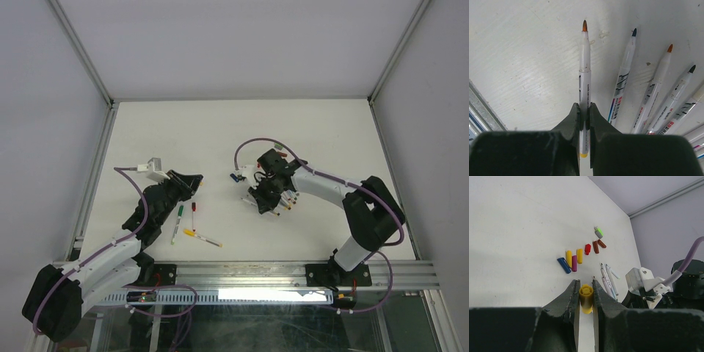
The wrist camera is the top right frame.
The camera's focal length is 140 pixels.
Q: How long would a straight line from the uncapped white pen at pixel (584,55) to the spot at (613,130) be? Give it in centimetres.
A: 5.7
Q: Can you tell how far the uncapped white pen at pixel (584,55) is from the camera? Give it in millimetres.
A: 105
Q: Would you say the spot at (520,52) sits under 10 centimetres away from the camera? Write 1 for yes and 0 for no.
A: 0
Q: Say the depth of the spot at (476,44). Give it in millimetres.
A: 180
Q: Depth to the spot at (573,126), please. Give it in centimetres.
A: 8.5
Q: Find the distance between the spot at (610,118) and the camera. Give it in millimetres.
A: 167
